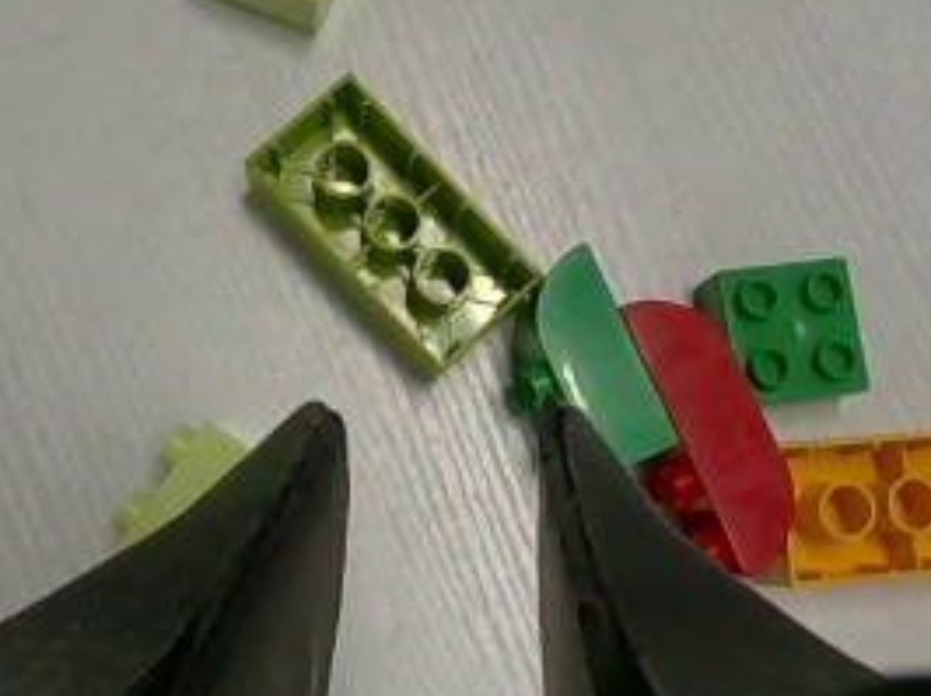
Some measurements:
### Explaining to a person looking back at the camera: is the green square brick at (789, 327) on their right or left relative to the long lime brick at (393, 222)?
left

### Told to pick the object farther right in the photo, which should the robot choose: the long lime brick at (393, 222) or the green square brick at (789, 327)?
the green square brick

### Want the long orange brick at (918, 501) closer to the image centre? Push it from which side, left or right?
right

